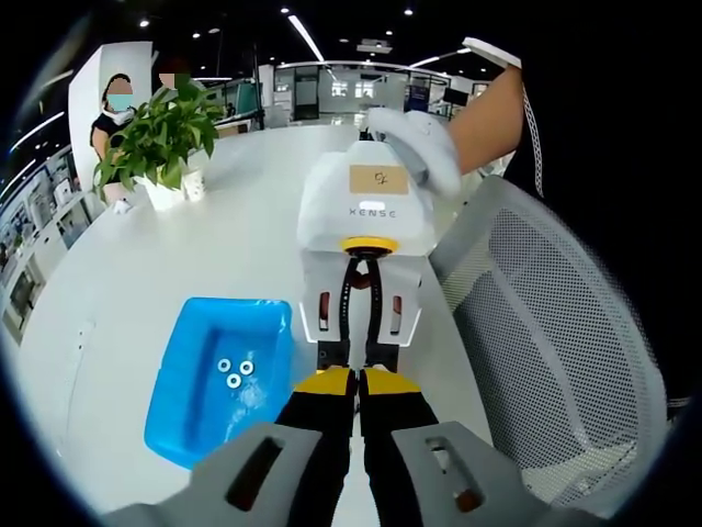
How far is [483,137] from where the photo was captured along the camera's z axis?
20.9 cm

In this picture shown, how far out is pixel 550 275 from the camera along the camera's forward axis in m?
0.180

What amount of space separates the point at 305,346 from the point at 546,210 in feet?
1.011

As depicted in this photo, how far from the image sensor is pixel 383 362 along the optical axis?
0.148m

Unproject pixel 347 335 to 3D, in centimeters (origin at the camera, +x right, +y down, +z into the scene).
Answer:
(-0.5, 4.9, 15.1)

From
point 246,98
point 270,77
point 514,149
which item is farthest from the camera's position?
point 270,77

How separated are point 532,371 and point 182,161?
72.0cm

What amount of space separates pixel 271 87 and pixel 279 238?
231.56 inches

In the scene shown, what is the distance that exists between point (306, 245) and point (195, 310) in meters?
0.176

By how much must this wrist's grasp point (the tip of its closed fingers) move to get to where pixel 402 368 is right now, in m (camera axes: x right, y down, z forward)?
(0.045, 0.047, 0.096)

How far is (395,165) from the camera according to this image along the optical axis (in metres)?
0.096

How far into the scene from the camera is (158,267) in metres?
0.300

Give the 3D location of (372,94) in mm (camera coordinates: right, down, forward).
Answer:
(430, -3907, 4314)

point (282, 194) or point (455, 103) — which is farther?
point (455, 103)

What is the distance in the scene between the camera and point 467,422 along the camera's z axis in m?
0.162

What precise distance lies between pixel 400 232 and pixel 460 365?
0.631 ft

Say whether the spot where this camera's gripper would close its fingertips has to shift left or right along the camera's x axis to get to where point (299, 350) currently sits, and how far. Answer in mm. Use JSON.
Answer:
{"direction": "left", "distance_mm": 60}

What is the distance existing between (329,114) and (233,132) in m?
3.218

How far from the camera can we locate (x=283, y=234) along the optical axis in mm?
376

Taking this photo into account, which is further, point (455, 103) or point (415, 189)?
point (455, 103)

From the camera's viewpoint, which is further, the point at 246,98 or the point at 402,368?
the point at 246,98

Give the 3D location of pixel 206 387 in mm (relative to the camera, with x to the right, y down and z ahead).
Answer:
(-149, 126, 174)

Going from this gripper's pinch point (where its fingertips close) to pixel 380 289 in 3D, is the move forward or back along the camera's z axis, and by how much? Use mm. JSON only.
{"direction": "forward", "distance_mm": 39}

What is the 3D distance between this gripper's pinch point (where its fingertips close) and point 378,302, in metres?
0.052

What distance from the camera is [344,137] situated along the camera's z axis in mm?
1033

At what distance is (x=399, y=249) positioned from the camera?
0.360 feet

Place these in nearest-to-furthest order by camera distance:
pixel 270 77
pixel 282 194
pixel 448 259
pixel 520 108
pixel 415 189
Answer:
pixel 415 189
pixel 520 108
pixel 448 259
pixel 282 194
pixel 270 77
